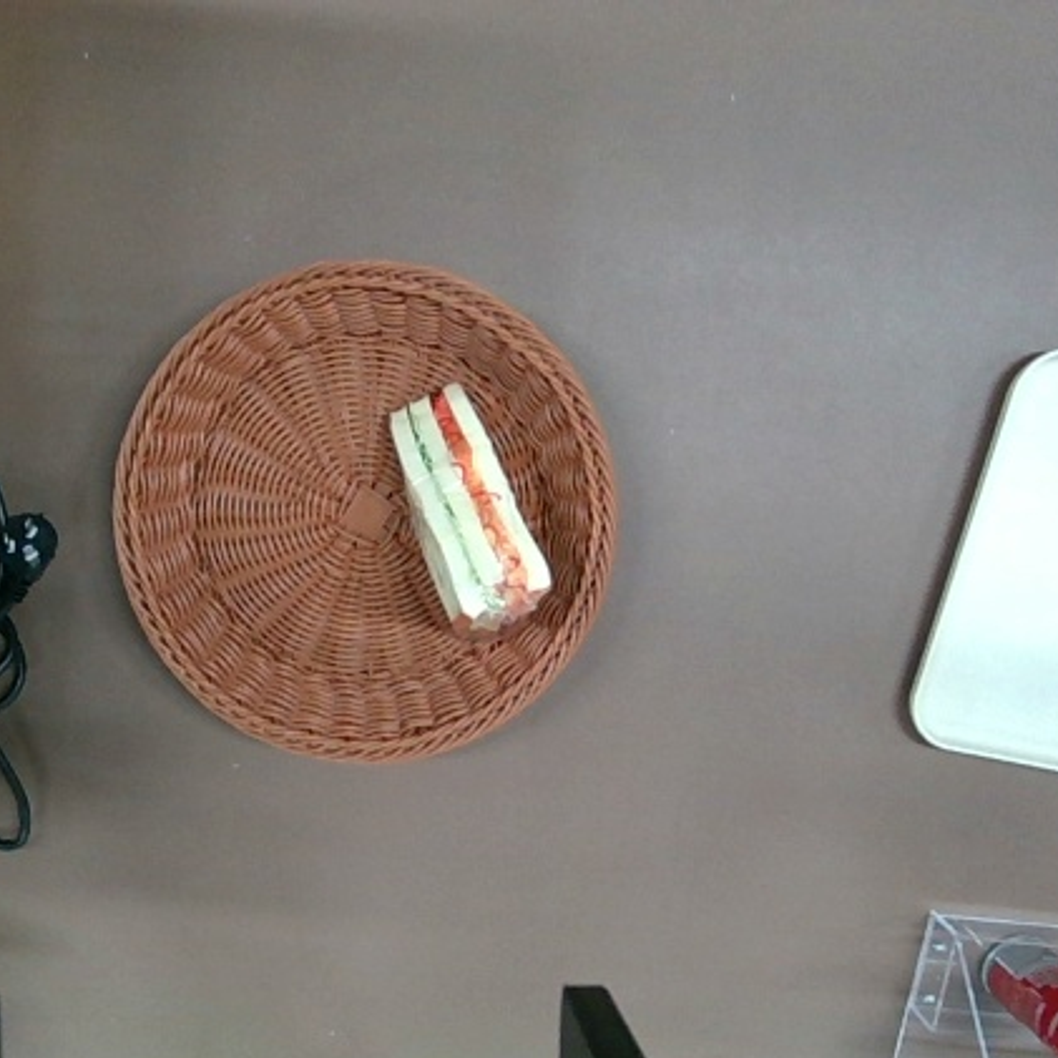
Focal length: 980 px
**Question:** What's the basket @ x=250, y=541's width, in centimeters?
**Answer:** 29.0 cm.

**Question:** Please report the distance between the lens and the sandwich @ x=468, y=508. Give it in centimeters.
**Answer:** 52.6 cm.

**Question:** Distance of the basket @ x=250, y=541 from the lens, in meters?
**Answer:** 0.604 m.

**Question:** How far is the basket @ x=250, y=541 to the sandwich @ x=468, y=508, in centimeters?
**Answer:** 15.3 cm.

